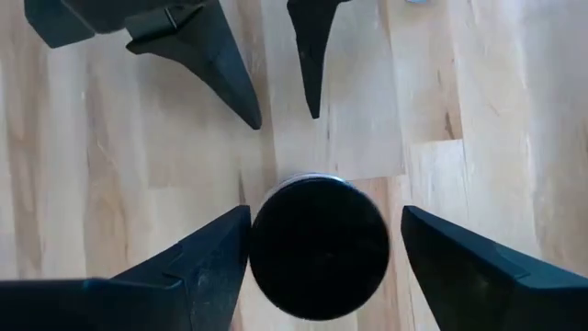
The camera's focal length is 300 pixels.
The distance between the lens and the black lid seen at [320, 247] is 10.9 centimeters.
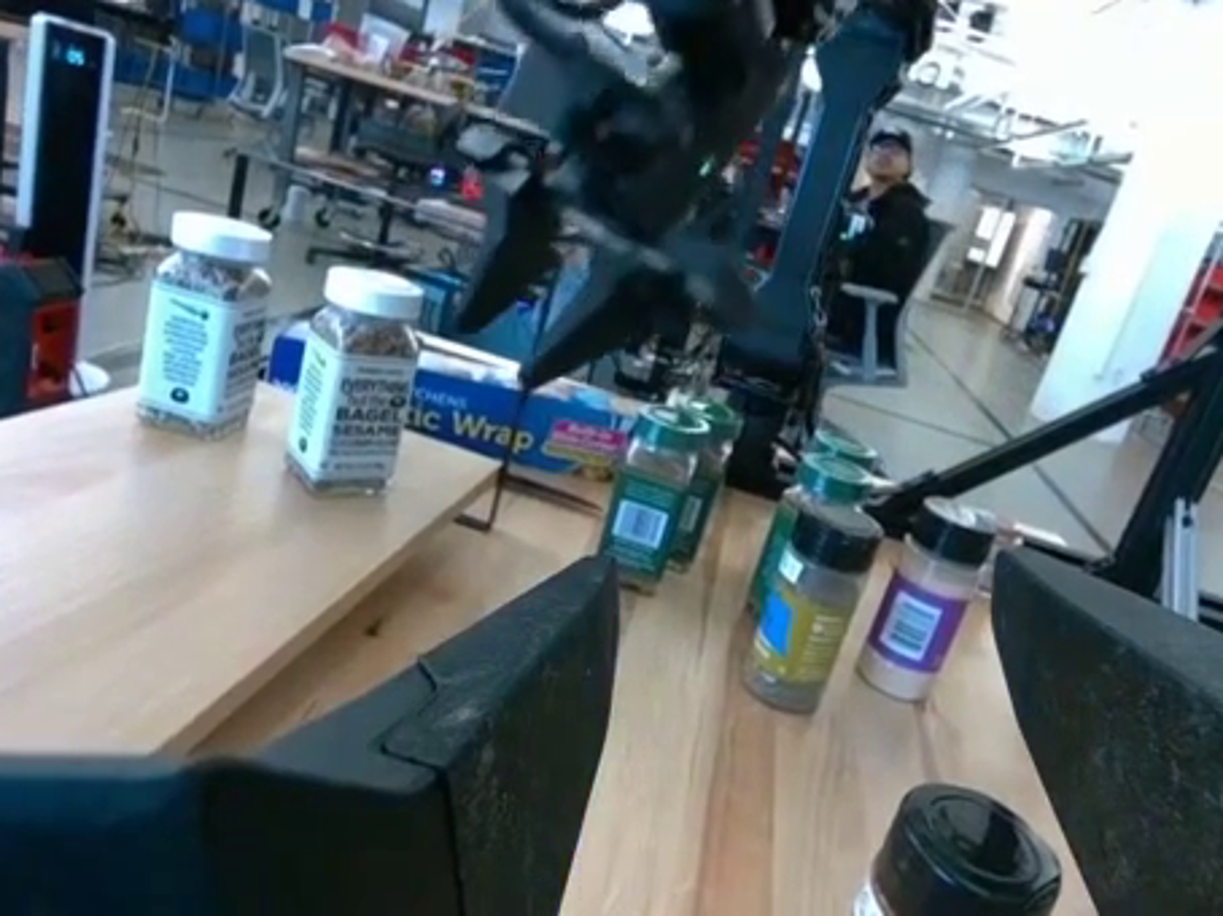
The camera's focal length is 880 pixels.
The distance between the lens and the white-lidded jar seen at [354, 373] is 42.9 centimeters.
